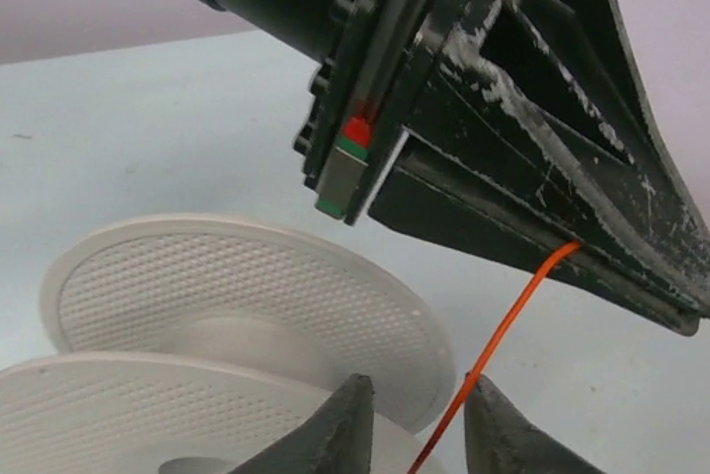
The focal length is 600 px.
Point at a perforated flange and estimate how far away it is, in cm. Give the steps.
Pixel: (168, 274)
Endpoints: (54, 262), (450, 353)
Size in pixels = sqrt((450 - 54)**2 + (353 - 262)**2) = 406 px
True size ~ 17.1 cm
Distance = focal length * true size / size in pixels = 600 * 17.1 / 406 = 25.3 cm
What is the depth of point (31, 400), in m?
0.20
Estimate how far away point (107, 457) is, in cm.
24.2
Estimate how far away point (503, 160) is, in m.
0.12
